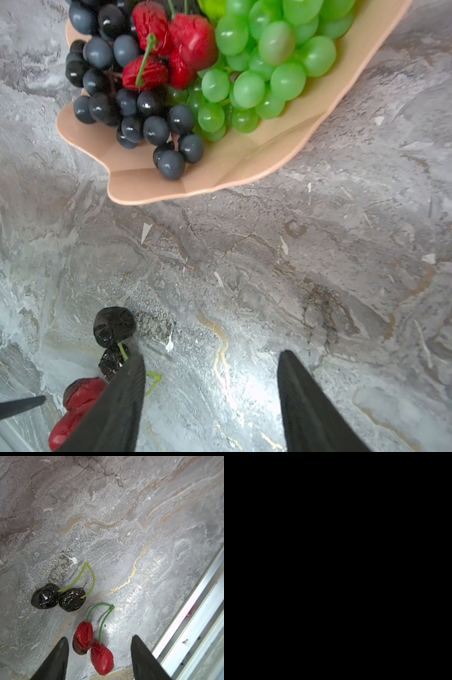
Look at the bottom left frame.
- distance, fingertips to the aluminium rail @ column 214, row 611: 17.0 cm.
